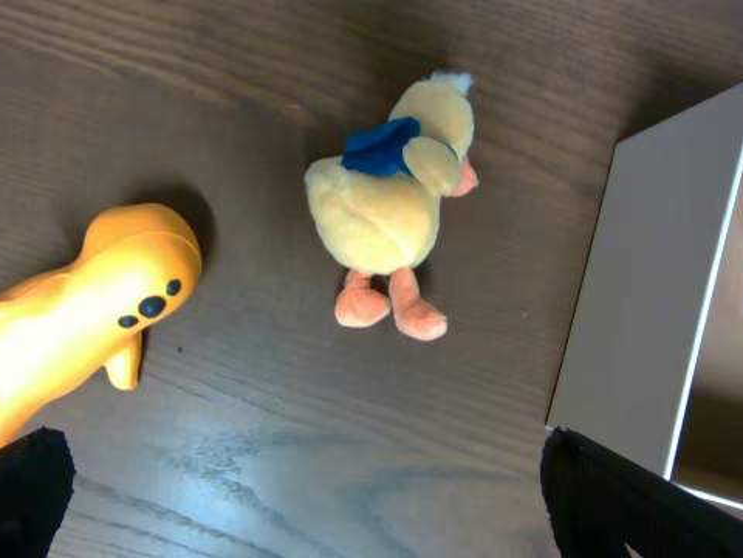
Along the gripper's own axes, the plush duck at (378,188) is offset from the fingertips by 3.9 centimetres to the right, 0.2 centimetres up and 17.7 centimetres forward.
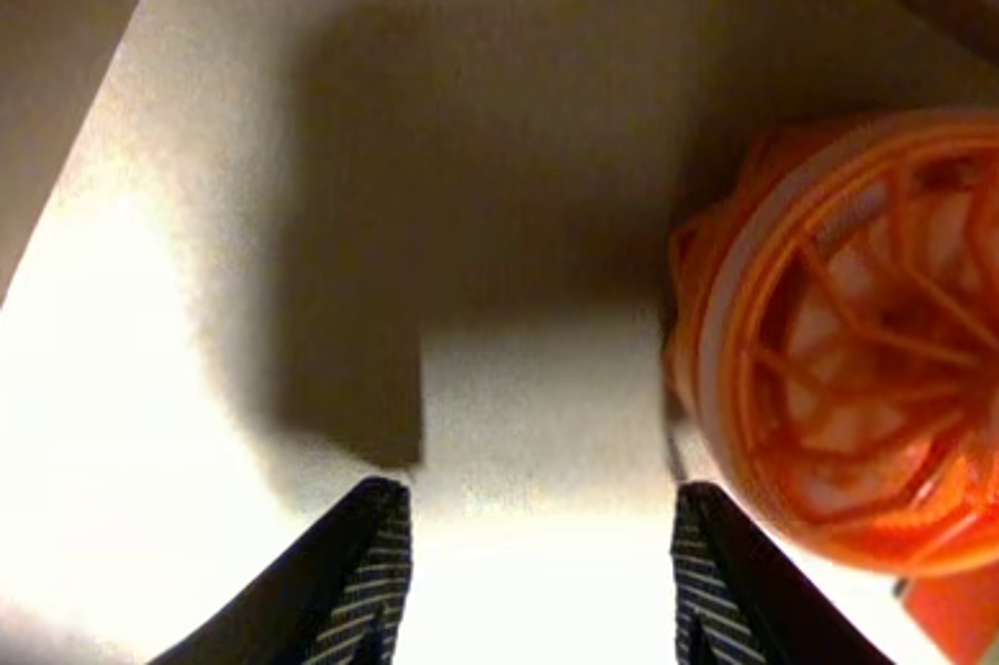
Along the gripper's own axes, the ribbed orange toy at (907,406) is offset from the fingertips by 3.9 centimetres to the right, 1.9 centimetres up and 0.0 centimetres forward.
